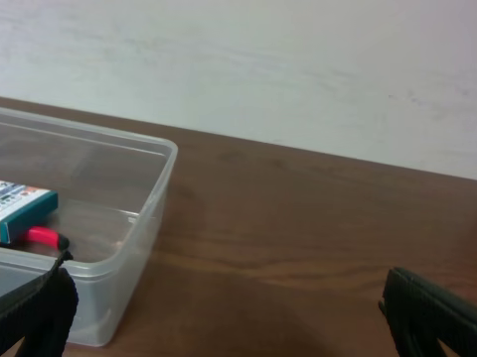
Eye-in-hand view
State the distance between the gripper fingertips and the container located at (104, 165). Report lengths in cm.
29.2

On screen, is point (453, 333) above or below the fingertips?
below

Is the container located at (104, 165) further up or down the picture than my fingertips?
up

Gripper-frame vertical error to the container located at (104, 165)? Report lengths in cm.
down by 6.3

